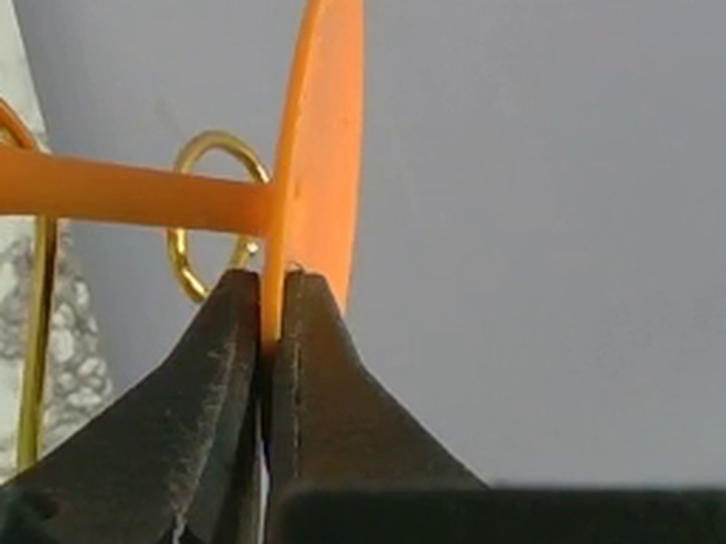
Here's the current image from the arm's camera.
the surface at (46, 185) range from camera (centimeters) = 14
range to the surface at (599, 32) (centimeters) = 68
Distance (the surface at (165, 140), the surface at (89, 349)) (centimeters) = 16
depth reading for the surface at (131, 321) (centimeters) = 82
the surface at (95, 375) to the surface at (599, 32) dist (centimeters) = 41
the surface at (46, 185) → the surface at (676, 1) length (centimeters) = 59
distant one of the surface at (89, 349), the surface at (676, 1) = surface at (89, 349)
